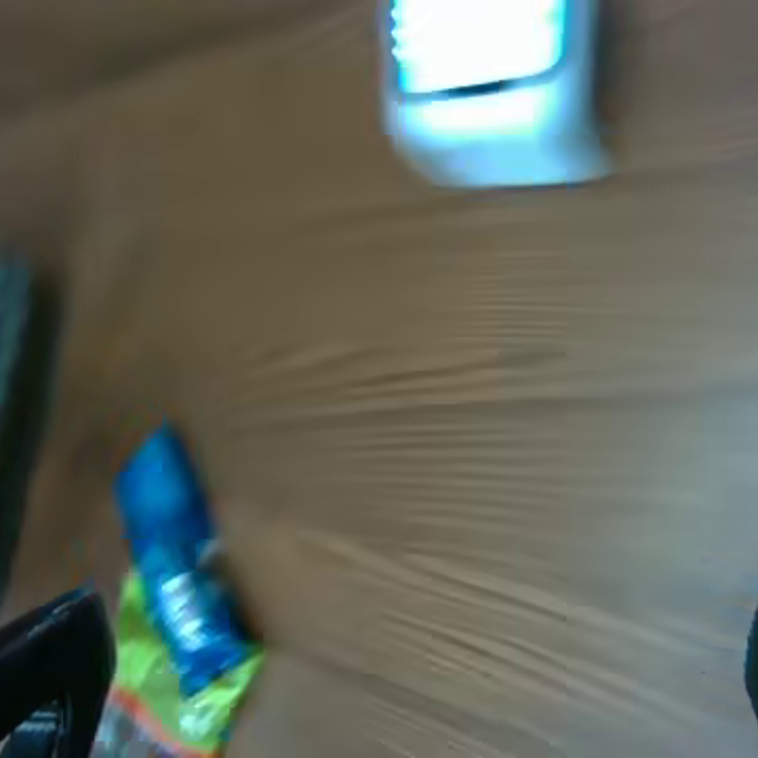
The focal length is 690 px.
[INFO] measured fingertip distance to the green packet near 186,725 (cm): 43.5
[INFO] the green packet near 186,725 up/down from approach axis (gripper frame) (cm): down: 32.6
